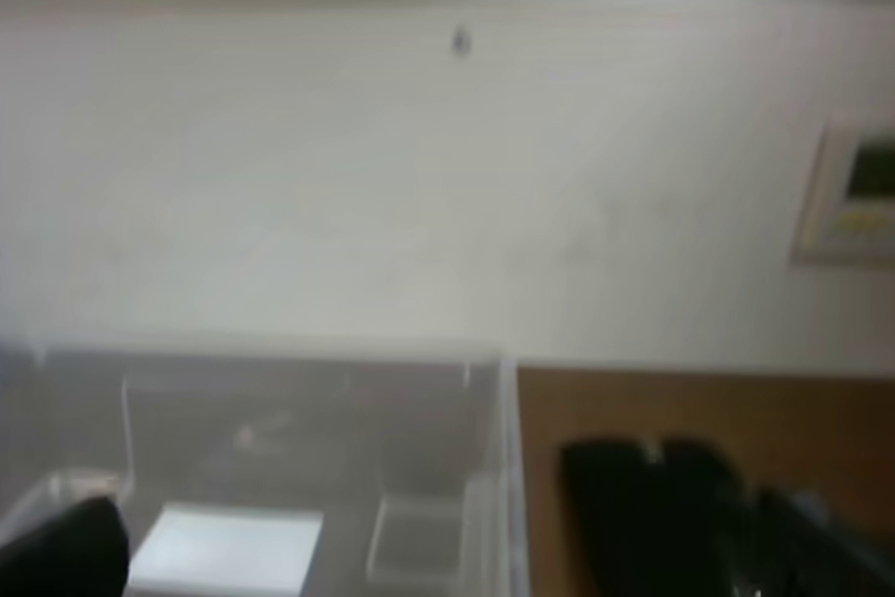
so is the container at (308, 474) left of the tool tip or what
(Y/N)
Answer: Y
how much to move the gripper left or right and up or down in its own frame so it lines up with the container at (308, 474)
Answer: Move 82 mm to the left and 242 mm down.
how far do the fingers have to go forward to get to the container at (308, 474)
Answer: 299 mm along the approach axis.
